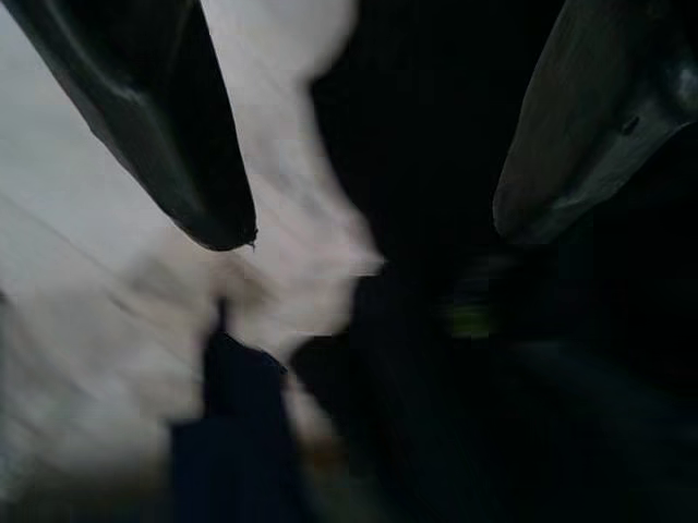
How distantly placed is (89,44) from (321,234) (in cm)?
85.3

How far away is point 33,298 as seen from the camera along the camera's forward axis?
2.874ft

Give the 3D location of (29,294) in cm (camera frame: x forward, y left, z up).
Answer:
(87.0, 63.9, -6.0)

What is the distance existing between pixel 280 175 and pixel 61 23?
763 mm

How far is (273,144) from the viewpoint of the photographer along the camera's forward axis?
0.78 meters

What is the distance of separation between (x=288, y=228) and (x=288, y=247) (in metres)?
0.05

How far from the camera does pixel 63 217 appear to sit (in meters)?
0.80

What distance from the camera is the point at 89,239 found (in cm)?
83.0

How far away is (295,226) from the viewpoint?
898mm

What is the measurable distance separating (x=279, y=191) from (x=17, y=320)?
2.032 ft

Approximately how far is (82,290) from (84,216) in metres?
0.17

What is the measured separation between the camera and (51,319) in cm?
91.5

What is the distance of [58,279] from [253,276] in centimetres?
38.5

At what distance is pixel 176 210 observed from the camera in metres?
0.07

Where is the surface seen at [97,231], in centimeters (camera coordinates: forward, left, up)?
(82.5, 47.5, 6.5)

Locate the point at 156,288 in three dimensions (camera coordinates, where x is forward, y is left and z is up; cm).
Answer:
(92.1, 40.4, -4.8)

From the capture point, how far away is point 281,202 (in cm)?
85.7

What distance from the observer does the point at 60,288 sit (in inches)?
34.47
